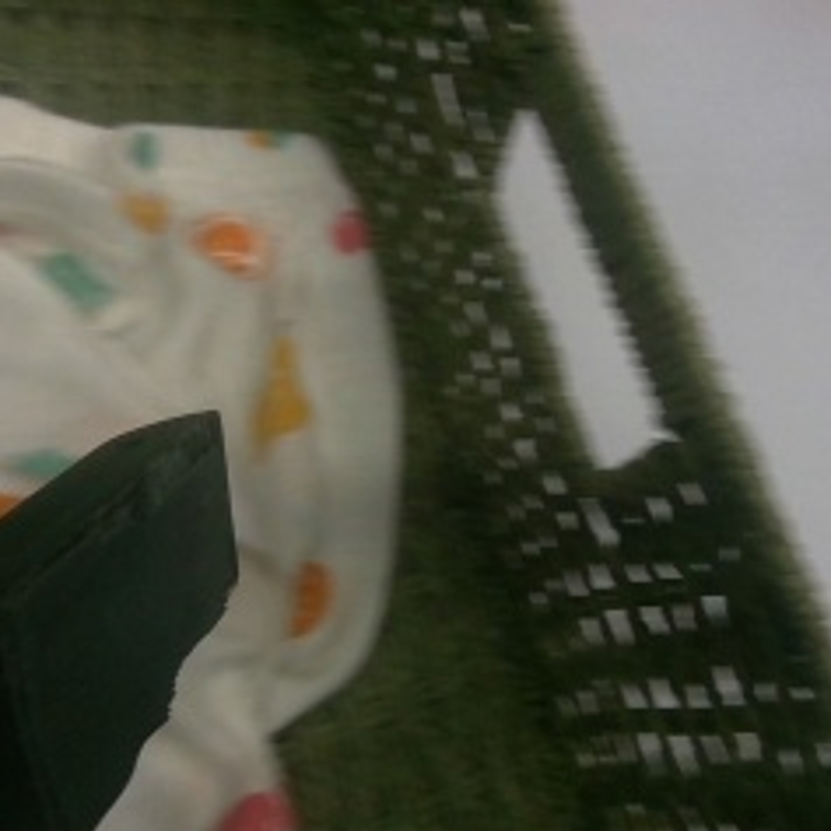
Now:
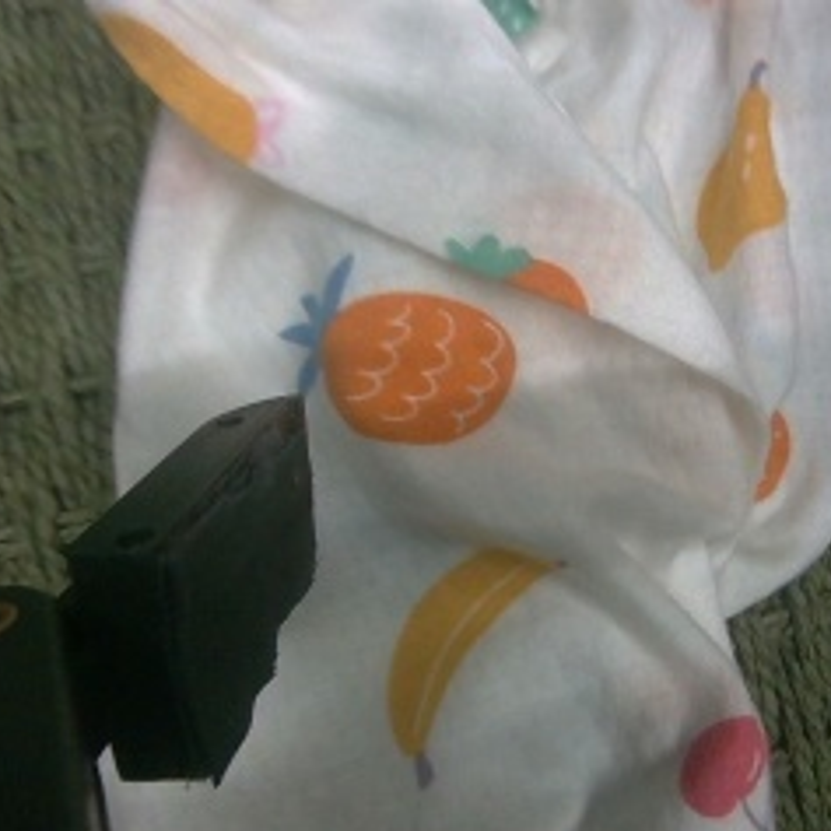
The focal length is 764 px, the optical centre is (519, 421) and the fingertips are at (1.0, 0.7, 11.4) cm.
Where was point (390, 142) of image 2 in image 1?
out of view
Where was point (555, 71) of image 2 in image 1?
[126, 328]
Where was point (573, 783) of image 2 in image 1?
out of view
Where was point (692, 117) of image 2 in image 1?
[244, 355]
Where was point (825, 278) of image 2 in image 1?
[348, 465]
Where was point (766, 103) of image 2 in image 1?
[292, 347]
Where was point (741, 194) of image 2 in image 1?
[272, 409]
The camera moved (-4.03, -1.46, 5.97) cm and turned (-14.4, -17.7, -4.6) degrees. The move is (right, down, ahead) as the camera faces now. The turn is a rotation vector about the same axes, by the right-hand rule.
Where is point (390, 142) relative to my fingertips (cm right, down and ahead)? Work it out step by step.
In image 1: out of view, so can't triangulate
Estimated depth ≈ 12.1 cm
Right of the camera = (x - centre x) · depth / focal length = (390 - 519) · 12.1 / 764 = -2.0 cm
Down from the camera = (y - centre y) · depth / focal length = (142 - 421) · 12.1 / 764 = -4.4 cm
Offset = (right, down, depth) - fingertips = (-2.0, -4.4, 12.1) - (1.0, 0.7, 11.4) = (-3.0, -5.1, 0.7) cm
Between the fingers? no
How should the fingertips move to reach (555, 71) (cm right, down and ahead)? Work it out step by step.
In image 1: (126, 328)
Lens distortion: small
Without the rotation = (126, 328) rotated by (14.4, 17.7, 4.6) degrees = (392, 120)
Parallax in x = 392 - 555 = -163 px
Pixels from centre = 392 - 519 = -127 px
Depth = (focal length · move right - pixels from centre · move ahead) / parallax = (764 · (-4.03) - (-127) · 5.97) / (-163) = (-3078.92 - (-758.19)) / (-163) = -2320.73 / (-163) = 14.2 cm
Right of the camera = (x - centre x) · depth / focal length = (555 - 519) · 14.2 / 764 = 0.7 cm
Down from the camera = (y - centre y) · depth / focal length = (71 - 421) · 14.2 / 764 = -6.5 cm
Offset = (right, down, depth) - fingertips = (0.7, -6.5, 14.2) - (1.0, 0.7, 11.4) = (-0.3, -7.2, 2.8) cm
Between the fingers? no
